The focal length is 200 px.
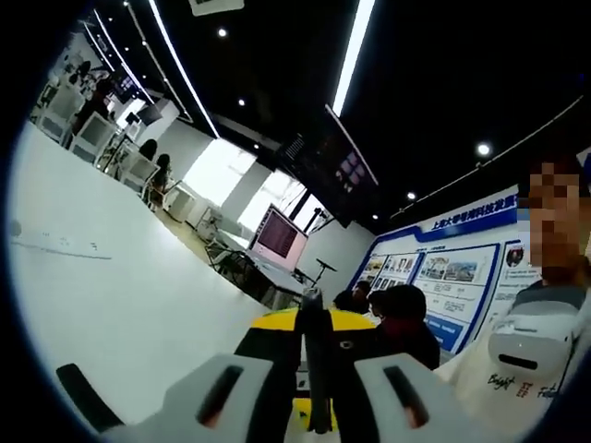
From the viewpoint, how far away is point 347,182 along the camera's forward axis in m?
1.004

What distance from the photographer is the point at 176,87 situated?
3.146 metres

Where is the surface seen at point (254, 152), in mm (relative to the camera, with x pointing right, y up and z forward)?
(-1470, 1889, 4735)

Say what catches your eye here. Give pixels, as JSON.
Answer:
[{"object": "remote", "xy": [313, 370]}, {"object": "table", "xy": [139, 305]}, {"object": "white power strip", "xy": [55, 245]}]

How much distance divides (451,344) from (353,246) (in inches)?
139.38

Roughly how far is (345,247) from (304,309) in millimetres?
4429

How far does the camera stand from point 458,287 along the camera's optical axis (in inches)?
50.40

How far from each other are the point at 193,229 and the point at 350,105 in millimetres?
4226

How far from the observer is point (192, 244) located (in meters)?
3.080

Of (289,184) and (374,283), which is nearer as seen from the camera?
(374,283)

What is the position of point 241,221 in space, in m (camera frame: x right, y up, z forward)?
(-1.620, 0.079, 4.391)

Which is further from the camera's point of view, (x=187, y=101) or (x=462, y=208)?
(x=187, y=101)

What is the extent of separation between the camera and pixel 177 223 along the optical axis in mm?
3511

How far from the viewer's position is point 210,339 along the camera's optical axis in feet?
0.882

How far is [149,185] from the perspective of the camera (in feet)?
6.447

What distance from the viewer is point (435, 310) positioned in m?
1.389

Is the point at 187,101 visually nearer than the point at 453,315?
No

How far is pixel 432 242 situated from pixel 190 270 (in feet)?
8.269
